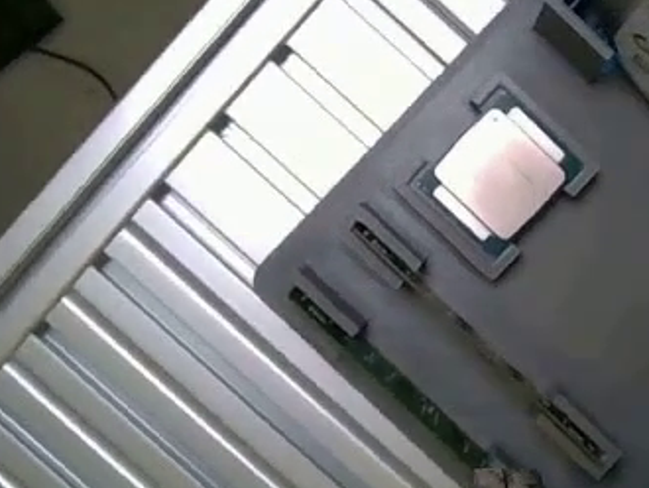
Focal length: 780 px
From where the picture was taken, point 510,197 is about 30.5 centimeters away.
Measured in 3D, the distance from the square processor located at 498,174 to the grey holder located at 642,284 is 7.7 centimeters.
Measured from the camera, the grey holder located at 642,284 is 30.9 centimeters away.
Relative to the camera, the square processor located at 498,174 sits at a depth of 30.5 centimeters.
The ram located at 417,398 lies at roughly 31.5 centimeters from the camera.
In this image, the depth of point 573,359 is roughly 31.3 centimeters.
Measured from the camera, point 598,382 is 31.1 centimeters away.
